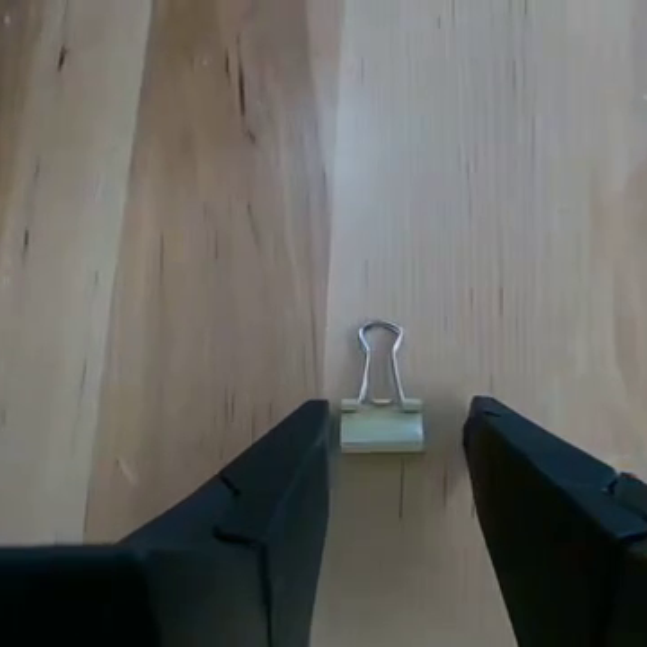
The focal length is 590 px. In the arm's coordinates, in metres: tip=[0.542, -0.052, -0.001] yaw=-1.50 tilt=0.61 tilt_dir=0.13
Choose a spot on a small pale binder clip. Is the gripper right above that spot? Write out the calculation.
Small pale binder clip: at (381, 425)
Going straight down, the gripper lands at: (409, 425)
Offset right in the image ≈ -0.005 m
Offset up in the image ≈ -0.001 m
Image right, in the arm's axes = (cos(yaw), sin(yaw)) = (cos(-1.50), sin(-1.50)) = (0.071, -0.997)
Image up, in the arm's axes = (-sin(yaw), cos(yaw)) = (0.997, 0.071)
Move = offset right × image right + offset up × image up = -0.005 × (0.071, -0.997) + (-0.001) × (0.997, 0.071) = (-0.001, 0.005) m
New position = tip + move = (0.542, -0.052) + (-0.001, 0.005) = (0.541, -0.047) m
Distance to move = √((-0.001)² + 0.005²) = 0.005 m
Lined up (within 0.02 m)? 0.005 < 0.02, so yes
